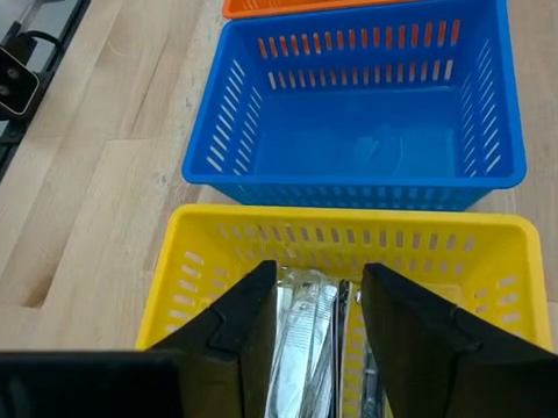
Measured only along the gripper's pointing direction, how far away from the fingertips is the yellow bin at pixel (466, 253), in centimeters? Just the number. 5.0
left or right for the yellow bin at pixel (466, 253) right
